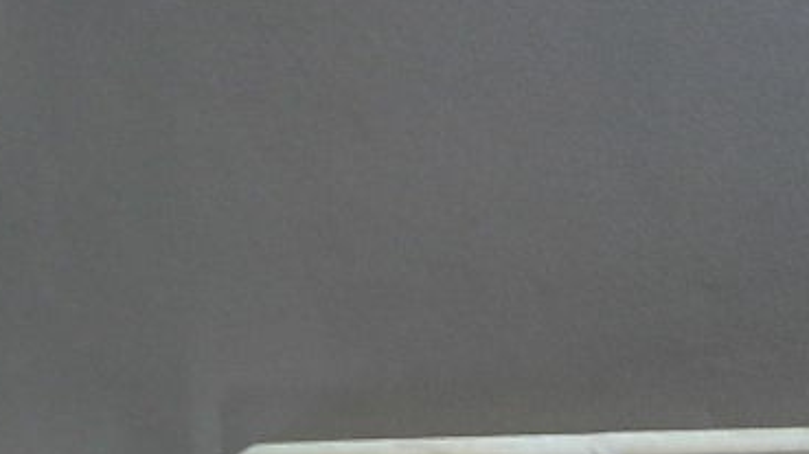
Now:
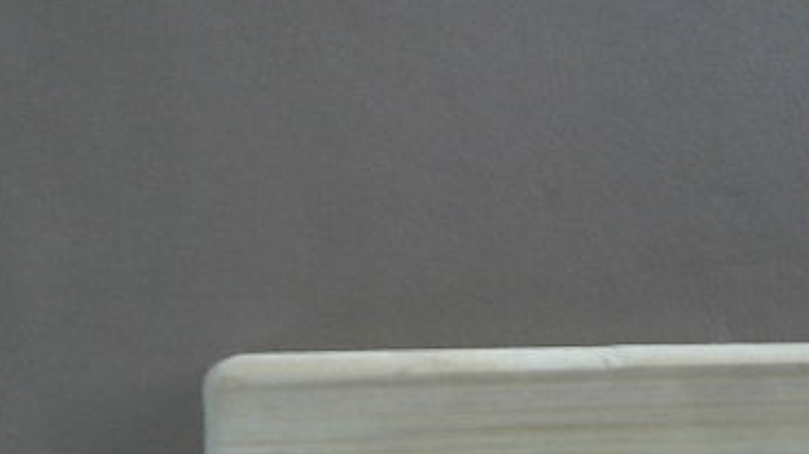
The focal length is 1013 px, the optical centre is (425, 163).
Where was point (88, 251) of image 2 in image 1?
[116, 348]
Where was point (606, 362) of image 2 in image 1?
[593, 452]
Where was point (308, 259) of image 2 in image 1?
[318, 354]
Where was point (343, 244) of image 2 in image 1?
[350, 339]
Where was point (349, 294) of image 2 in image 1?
[357, 386]
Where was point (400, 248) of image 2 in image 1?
[403, 343]
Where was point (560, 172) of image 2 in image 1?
[550, 269]
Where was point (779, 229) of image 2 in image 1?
[754, 321]
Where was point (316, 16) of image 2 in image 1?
[323, 127]
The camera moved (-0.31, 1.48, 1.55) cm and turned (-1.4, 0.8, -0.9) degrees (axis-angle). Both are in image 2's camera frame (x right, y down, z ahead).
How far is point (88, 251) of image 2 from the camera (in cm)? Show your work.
Same point in image 1: (116, 348)
Lens distortion: small
With the camera's turn undone = (116, 348) rotated by (1.4, -0.8, 0.9) degrees = (99, 318)
Shift in y = 318 - 251 = 67 px
Pixels from centre = 318 - 163 = 155 px
Depth = (focal length * move down - pixels from centre * move ahead) / shift = (1013 * 1.48 - 155 * 1.55) / 67 = (1499.24 - 240.25) / 67 = 1258.99 / 67 = 18.8 cm
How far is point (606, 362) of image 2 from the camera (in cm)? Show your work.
Same point in image 1: (593, 452)
Lens distortion: small
With the camera's turn undone = (593, 452) rotated by (1.4, -0.8, 0.9) degrees = (573, 427)
Shift in y = 427 - 362 = 65 px
Pixels from centre = 427 - 163 = 264 px
Depth = (focal length * move down - pixels from centre * move ahead) / shift = (1013 * 1.48 - 264 * 1.55) / 65 = (1499.24 - 409.2) / 65 = 1090.04 / 65 = 16.8 cm
